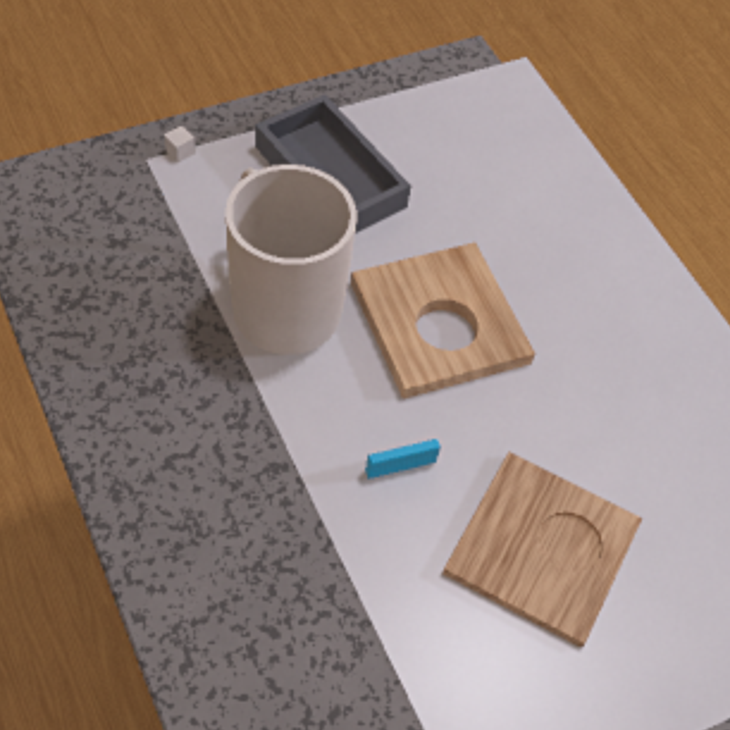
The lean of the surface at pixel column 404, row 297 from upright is 90 deg.
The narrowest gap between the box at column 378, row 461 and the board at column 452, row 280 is 0.051 m.
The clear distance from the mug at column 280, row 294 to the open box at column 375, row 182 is 0.039 m.
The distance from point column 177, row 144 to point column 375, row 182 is 0.173 m.
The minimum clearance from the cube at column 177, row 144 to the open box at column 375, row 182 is 0.053 m.
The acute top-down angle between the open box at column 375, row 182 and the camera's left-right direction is 54 deg.
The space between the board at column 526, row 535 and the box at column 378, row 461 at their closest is 0.043 m.
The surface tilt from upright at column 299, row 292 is 1 deg.
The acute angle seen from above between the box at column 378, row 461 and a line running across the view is 18 deg.
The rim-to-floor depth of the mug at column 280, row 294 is 0.109 m.
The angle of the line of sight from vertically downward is 35 deg.
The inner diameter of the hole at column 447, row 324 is 0.050 m.
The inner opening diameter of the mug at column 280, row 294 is 0.084 m.
